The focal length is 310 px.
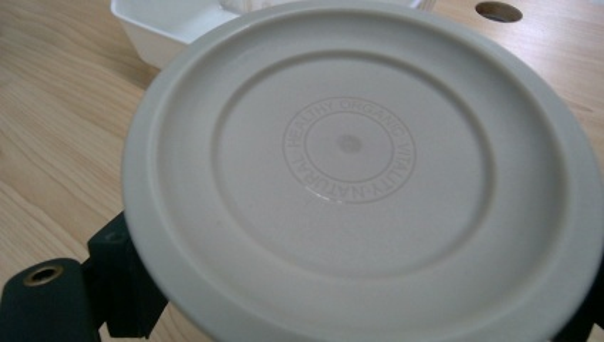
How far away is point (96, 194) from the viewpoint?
19.6 centimetres

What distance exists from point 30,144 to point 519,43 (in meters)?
0.433

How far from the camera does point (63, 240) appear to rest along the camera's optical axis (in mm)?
178

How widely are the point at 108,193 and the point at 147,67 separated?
13.5 cm

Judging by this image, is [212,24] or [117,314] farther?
[212,24]

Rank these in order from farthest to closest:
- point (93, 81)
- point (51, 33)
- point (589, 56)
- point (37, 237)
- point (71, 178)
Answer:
point (51, 33)
point (589, 56)
point (93, 81)
point (71, 178)
point (37, 237)

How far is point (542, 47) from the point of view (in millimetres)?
299

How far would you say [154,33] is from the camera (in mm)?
221

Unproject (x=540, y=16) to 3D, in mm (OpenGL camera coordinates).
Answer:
(261, 169, -336)

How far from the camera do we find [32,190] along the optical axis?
19.8 centimetres

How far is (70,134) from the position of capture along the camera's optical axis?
0.228m

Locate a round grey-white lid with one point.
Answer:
(355, 185)

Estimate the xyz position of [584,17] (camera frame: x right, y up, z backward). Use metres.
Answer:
(0.305, 0.165, -0.333)

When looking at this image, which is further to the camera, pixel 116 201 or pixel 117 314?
pixel 116 201

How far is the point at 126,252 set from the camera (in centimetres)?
6.3

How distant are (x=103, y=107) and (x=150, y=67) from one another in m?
0.058

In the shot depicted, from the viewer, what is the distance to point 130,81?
266 mm

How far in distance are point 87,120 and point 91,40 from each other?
122 millimetres
